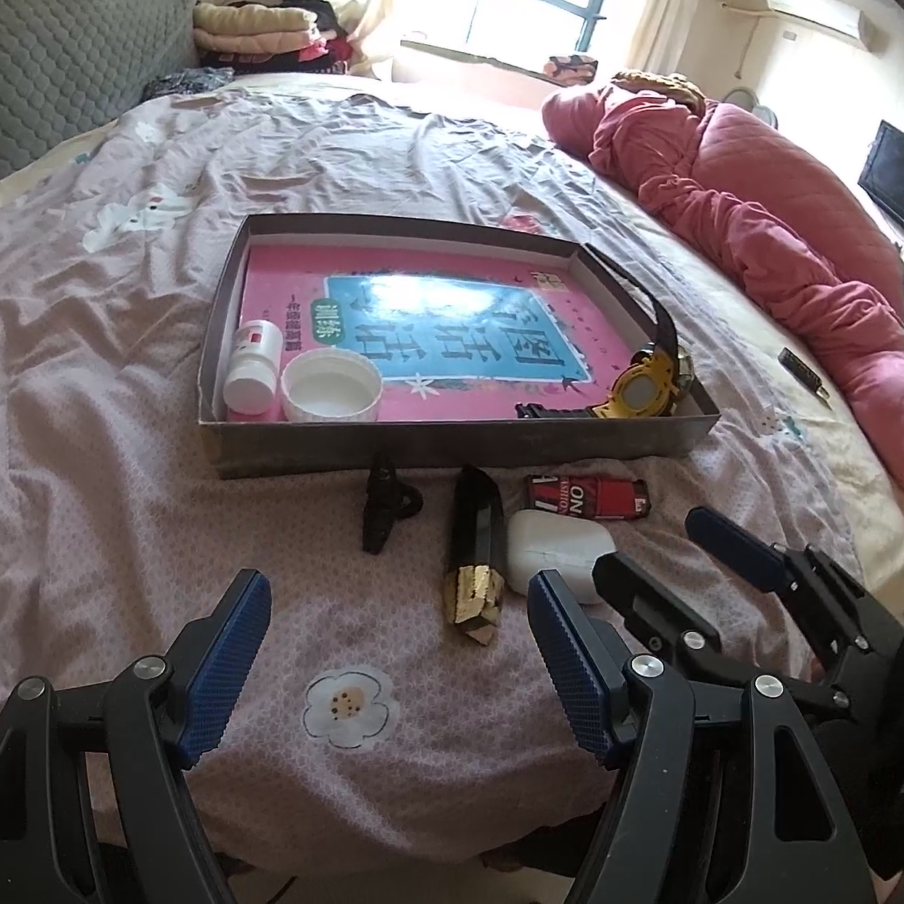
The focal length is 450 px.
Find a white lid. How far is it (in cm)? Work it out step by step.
Location: (331, 395)
Endpoints: (280, 385), (382, 383)
Apparent span = sqrt((382 - 280)^2 + (385 - 383)^2) = 102 px
True span: about 5.0 cm
Distance from the camera = focal length * true span / apparent span = 450 * 5.0 / 102 = 22.1 cm
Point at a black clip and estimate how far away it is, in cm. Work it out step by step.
Location: (386, 502)
Endpoints: (365, 502), (421, 509)
Apparent span = sqrt((421 - 365)^2 + (509 - 502)^2) = 56 px
True span: about 2.5 cm
Distance from the camera = focal length * true span / apparent span = 450 * 2.5 / 56 = 20.1 cm
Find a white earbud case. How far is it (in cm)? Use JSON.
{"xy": [560, 553], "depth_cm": 18.5}
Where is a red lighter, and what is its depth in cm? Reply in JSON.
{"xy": [589, 499], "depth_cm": 22.2}
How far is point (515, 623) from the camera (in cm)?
17.3
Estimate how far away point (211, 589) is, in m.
0.158
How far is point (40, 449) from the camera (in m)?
0.177
